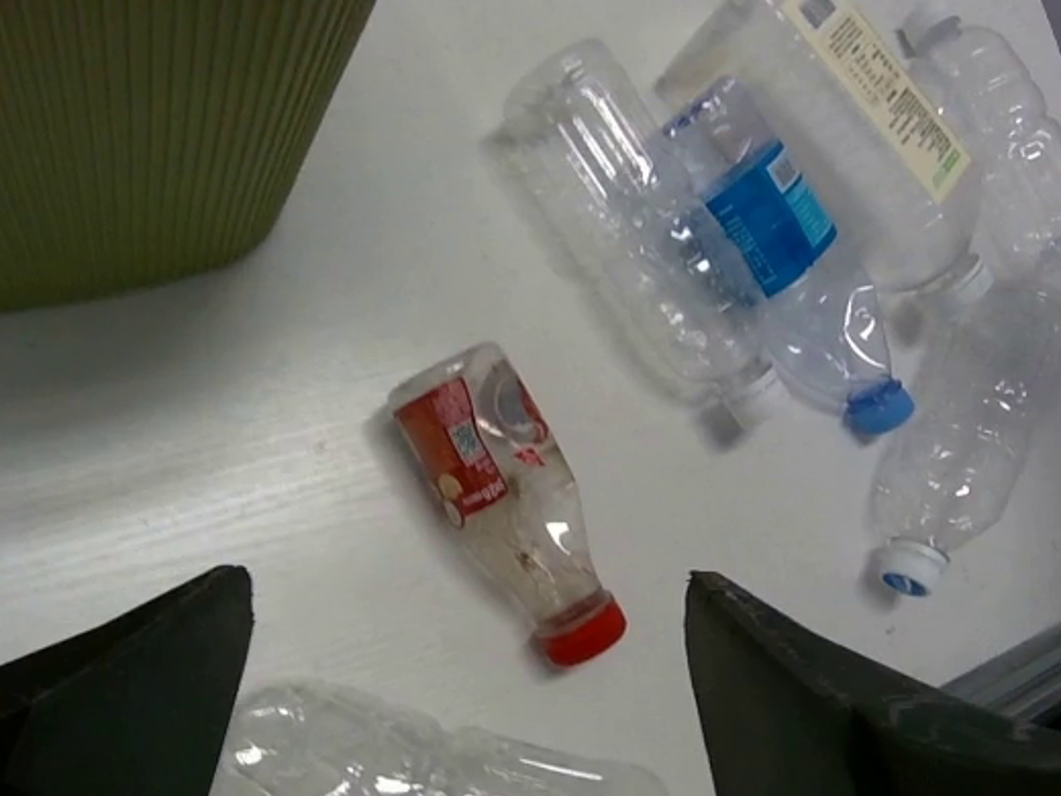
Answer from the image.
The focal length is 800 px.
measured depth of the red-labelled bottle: 342 mm
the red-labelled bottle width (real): 60 mm
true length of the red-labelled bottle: 145 mm
